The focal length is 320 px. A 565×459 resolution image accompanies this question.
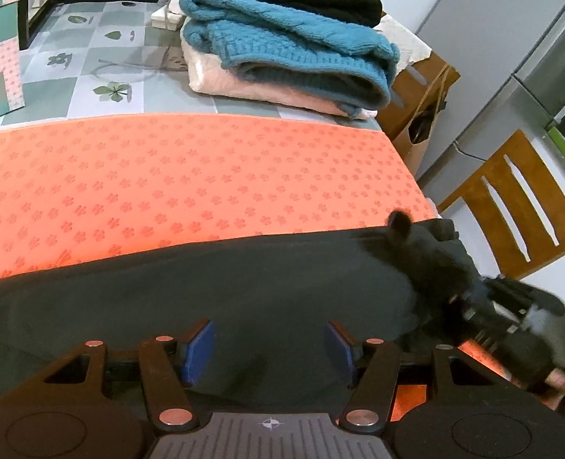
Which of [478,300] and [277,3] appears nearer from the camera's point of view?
[478,300]

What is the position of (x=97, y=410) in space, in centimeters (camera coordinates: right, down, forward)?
(-4.2, 4.1, 5.5)

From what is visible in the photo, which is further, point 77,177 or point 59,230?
point 77,177

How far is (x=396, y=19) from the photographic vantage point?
1.07m

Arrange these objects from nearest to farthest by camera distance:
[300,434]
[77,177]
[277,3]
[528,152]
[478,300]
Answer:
[300,434] < [478,300] < [77,177] < [277,3] < [528,152]

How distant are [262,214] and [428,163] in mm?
1121

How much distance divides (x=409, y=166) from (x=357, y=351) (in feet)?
3.06

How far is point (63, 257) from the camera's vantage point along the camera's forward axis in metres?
0.22

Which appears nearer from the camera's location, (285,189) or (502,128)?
(285,189)

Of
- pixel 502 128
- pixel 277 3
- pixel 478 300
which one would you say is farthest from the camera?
pixel 502 128

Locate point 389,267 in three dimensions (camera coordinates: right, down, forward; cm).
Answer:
(11.1, 3.8, 31.8)

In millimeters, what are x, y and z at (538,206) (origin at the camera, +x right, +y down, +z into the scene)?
(847, -90, 798)

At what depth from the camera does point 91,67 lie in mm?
373

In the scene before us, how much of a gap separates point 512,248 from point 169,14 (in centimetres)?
111.5

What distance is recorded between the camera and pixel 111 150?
30.2 centimetres

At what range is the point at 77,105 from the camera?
322mm

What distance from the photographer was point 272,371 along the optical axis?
0.22 meters

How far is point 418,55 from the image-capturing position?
2.902 ft

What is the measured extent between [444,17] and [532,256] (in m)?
1.00

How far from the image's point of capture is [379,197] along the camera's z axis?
423 millimetres

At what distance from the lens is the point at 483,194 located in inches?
36.42

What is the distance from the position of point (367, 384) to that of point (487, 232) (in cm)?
107.3

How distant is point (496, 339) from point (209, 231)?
0.871 feet
